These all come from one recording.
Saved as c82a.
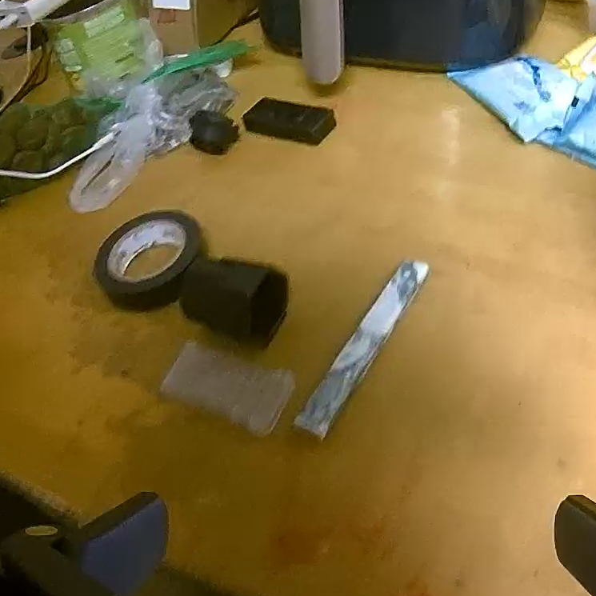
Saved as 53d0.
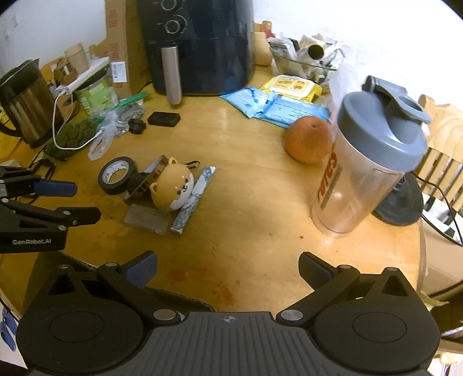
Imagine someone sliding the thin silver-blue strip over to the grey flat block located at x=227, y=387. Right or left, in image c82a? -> left
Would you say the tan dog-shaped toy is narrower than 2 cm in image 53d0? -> no
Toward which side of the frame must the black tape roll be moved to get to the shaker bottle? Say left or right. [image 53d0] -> right
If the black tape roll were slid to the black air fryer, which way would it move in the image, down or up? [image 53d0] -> up
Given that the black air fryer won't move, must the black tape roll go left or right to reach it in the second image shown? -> right
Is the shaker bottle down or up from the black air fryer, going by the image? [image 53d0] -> down
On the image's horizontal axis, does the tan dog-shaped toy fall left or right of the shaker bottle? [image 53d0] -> left
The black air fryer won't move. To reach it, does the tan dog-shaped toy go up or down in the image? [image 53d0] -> up
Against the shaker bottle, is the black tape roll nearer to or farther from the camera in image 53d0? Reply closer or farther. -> farther
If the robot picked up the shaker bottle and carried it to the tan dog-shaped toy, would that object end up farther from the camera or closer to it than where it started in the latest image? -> farther
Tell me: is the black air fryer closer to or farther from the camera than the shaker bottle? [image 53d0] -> farther
